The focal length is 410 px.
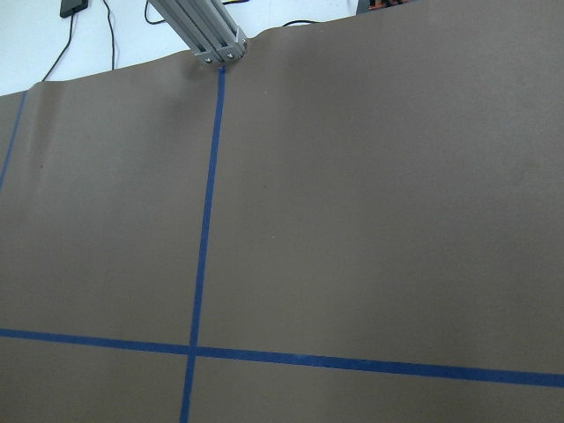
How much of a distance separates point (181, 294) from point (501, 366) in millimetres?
332

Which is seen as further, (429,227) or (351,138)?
(351,138)

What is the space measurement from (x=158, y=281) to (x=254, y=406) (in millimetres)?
185

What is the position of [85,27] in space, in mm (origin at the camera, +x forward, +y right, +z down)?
(867, -420, -390)

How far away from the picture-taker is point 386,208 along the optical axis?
0.41 metres

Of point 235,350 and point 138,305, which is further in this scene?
point 138,305

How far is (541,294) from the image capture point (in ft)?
1.13

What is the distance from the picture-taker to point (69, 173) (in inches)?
23.70

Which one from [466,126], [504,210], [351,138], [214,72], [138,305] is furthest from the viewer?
[214,72]

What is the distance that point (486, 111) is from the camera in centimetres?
40.6

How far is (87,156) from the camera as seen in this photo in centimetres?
59.7

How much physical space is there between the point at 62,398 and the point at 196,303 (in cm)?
21.3

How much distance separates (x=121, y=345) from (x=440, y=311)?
36.1 centimetres

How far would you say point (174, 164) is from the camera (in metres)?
0.53

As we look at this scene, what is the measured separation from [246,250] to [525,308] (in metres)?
0.28

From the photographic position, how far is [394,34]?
46.8 cm

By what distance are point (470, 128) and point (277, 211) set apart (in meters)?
0.22

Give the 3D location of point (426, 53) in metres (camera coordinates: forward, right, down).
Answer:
(0.447, 0.158, -0.173)

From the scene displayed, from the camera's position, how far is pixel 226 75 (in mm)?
542

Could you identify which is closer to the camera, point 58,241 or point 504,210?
point 504,210

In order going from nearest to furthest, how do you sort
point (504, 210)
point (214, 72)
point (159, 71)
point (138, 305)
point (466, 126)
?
1. point (504, 210)
2. point (466, 126)
3. point (138, 305)
4. point (214, 72)
5. point (159, 71)

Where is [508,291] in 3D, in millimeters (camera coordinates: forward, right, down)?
(355, 198, 71)

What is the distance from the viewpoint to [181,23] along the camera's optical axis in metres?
0.49
